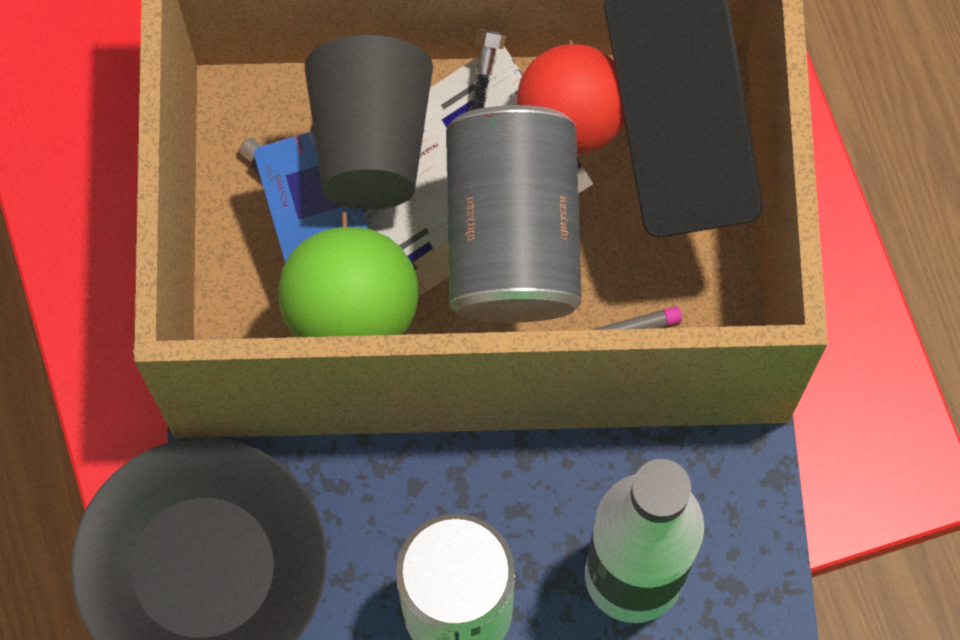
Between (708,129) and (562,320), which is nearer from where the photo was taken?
(708,129)

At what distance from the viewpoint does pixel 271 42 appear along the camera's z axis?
57.50 inches

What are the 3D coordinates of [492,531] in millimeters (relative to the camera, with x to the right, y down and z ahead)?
(7, 118, 1280)

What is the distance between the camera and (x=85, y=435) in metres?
1.422

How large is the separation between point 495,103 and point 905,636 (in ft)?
2.718

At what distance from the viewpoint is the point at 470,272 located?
1263 mm

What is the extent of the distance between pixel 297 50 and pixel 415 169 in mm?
182

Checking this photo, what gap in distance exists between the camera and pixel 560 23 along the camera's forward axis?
144.4cm

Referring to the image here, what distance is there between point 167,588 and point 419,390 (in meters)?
0.205

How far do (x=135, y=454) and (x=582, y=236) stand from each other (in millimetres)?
311

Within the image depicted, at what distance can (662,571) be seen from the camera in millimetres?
1248

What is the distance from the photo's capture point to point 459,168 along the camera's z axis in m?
1.280

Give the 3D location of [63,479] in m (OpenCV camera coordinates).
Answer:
(-0.375, 0.143, 2.068)

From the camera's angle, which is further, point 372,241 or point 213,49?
point 213,49

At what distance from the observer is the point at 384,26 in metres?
1.442

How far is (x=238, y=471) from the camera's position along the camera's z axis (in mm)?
1400

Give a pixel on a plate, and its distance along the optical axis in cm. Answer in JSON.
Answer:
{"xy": [199, 547], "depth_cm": 139.7}

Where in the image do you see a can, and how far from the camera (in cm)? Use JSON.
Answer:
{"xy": [513, 214], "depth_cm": 126.0}

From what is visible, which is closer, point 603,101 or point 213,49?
point 603,101
